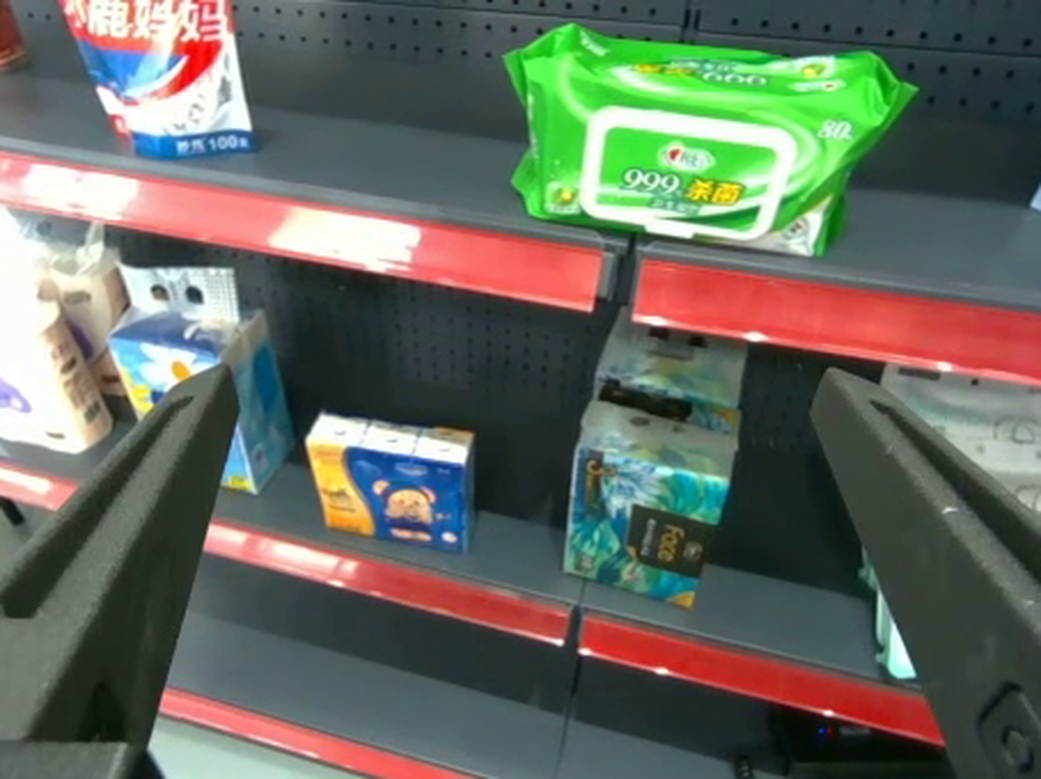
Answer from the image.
width of the green packet located at (700, 140) in scene (millimeters) ... 108
sensor-to-green packet located at (700, 140) distance (millimeters) ... 422
the green packet located at (700, 140) max extent (millimeters) ... 189
